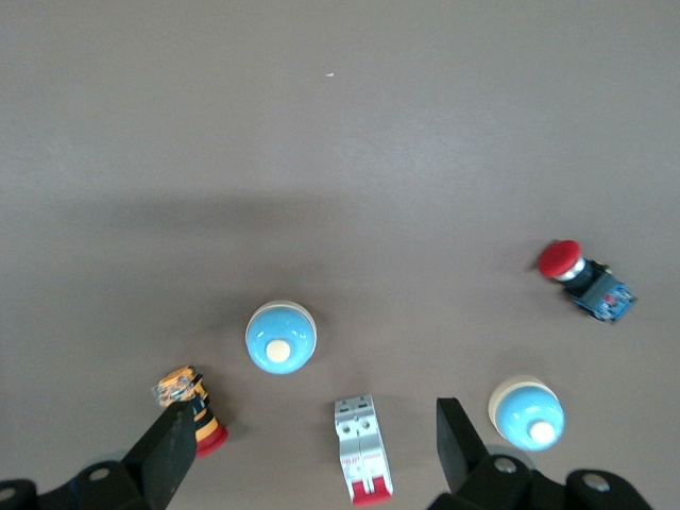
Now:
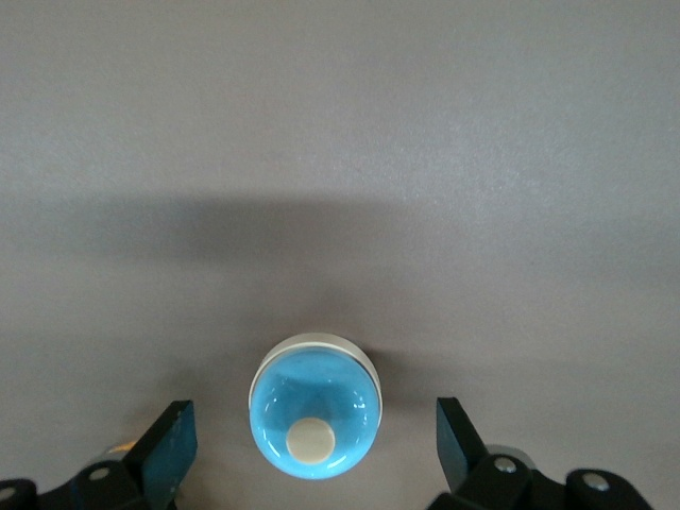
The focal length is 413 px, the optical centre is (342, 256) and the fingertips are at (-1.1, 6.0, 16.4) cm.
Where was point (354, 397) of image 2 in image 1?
[300, 331]
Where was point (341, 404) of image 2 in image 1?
[294, 333]
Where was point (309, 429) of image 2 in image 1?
[278, 345]
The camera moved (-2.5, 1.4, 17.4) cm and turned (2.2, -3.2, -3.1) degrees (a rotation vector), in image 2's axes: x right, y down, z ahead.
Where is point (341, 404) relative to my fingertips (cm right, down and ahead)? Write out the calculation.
Match in image 1: (294, 333)
Lens distortion: small
With the camera's turn undone = (294, 333) rotated by (-2.2, 3.2, 3.1) degrees = (312, 347)
Shift in y = 347 - 404 = -57 px
Pixels from centre = 347 - 256 = 91 px
Depth = (focal length × move down - pixels from centre × move ahead) / shift = (413 × 1.4 - 91 × 17.4) / (-57) = (578.2 - 1583.4) / (-57) = -1005.2 / (-57) = 17.6 cm
Right of the camera = (x - centre x) × depth / focal length = (341 - 342) × 17.6 / 413 = 0.0 cm
Down from the camera = (y - centre y) × depth / focal length = (404 - 256) × 17.6 / 413 = 6.3 cm
From the fingertips = (right, down, depth) - fingertips = (0.0, 6.3, 17.6) - (-1.1, 6.0, 16.4) = (1.1, 0.3, 1.2) cm
Would the fingertips close on that exact spot? maybe
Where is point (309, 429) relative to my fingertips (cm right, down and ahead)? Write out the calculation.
Match in image 1: (278, 345)
Lens distortion: small
With the camera's turn undone = (278, 345) rotated by (-2.2, 3.2, 3.1) degrees = (296, 358)
Shift in y = 358 - 429 = -71 px
Pixels from centre = 358 - 256 = 102 px
Depth = (focal length × move down - pixels from centre × move ahead) / shift = (413 × 1.4 - 102 × 17.4) / (-71) = (578.2 - 1774.8) / (-71) = -1196.6 / (-71) = 16.9 cm
Right of the camera = (x - centre x) × depth / focal length = (309 - 342) × 16.9 / 413 = -1.4 cm
Down from the camera = (y - centre y) × depth / focal length = (429 - 256) × 16.9 / 413 = 7.1 cm
From the fingertips = (right, down, depth) - fingertips = (-1.4, 7.1, 16.9) - (-1.1, 6.0, 16.4) = (-0.3, 1.1, 0.5) cm
Would the fingertips close on that exact spot? maybe
